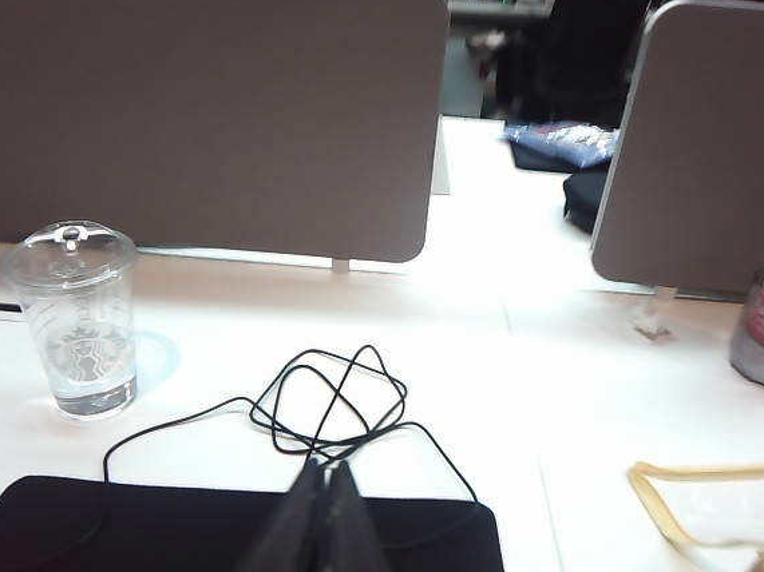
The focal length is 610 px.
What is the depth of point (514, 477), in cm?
49.1
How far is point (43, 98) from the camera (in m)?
0.64
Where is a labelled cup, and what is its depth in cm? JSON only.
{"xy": [68, 274], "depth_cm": 45.0}
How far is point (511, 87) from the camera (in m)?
3.27
